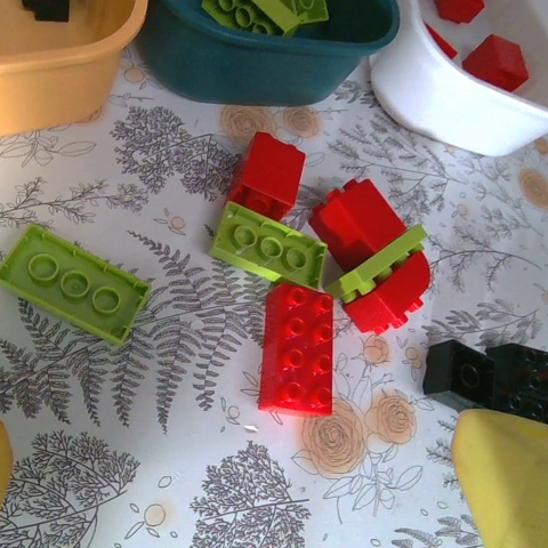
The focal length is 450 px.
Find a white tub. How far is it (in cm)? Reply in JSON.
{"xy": [425, 90], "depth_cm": 29.9}
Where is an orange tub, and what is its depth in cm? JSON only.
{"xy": [18, 73], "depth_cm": 17.9}
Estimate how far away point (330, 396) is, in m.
0.216
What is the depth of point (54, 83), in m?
0.196
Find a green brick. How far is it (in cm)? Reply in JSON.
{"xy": [47, 271], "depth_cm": 20.4}
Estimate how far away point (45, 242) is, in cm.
20.8
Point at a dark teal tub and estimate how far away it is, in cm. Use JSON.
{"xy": [207, 62], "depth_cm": 24.2}
